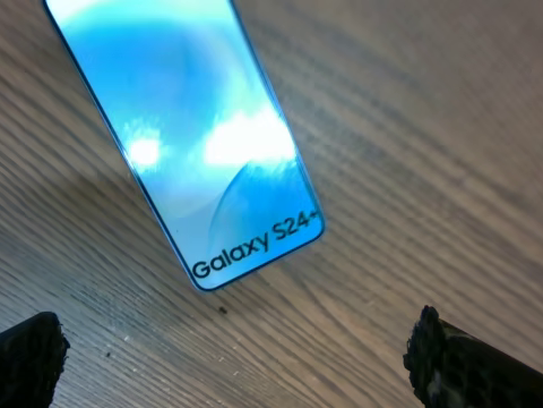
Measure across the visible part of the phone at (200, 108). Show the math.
Physical size ≈ 7.6 cm
Edges: (121, 151), (265, 75)
Apparent size = √((265 - 121)² + (151 - 75)²) = 163 px
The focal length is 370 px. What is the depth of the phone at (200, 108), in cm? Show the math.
Depth = focal length · physical size / apparent size = 370 · 7.6 / 163 = 17.3 cm
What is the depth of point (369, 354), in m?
0.224
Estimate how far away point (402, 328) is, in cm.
22.4
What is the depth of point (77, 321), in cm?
19.1
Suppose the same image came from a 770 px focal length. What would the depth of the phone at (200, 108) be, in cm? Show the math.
Depth = focal length · physical size / apparent size = 770 · 7.6 / 163 = 35.9 cm
